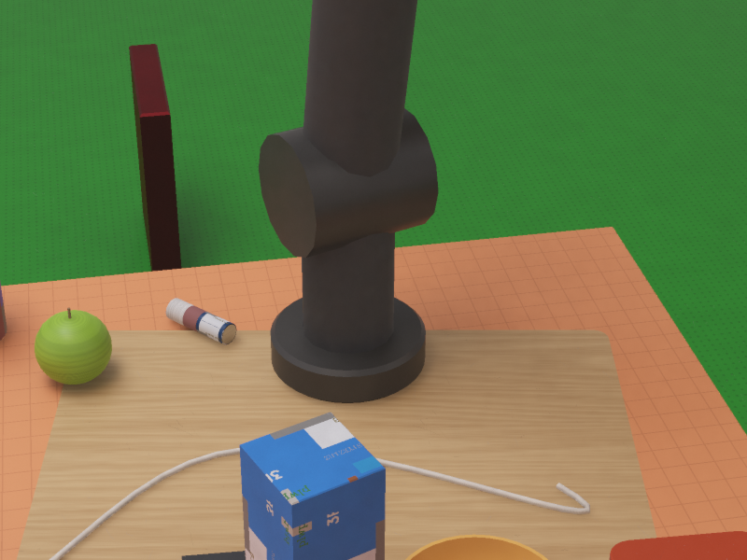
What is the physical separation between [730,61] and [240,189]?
1.255 metres

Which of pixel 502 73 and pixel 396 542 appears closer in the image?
pixel 396 542

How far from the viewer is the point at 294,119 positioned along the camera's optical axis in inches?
131.47

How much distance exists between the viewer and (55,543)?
1.198 meters

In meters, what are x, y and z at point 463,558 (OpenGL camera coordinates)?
(0.066, -0.205, -1.144)

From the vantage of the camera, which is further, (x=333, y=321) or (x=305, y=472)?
(x=333, y=321)

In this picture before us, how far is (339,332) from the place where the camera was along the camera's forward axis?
1.344 metres

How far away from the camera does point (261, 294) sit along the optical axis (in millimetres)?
1499

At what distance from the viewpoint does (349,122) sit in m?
1.221

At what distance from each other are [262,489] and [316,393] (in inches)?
13.92

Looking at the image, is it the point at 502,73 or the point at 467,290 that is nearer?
the point at 467,290

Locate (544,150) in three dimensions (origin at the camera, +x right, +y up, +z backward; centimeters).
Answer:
(35.5, 26.8, -322.1)

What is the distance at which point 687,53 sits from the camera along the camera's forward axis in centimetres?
363.9

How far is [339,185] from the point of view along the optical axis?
1.248m

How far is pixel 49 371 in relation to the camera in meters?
1.346

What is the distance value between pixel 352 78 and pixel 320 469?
0.344m

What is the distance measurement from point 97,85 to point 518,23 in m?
1.035

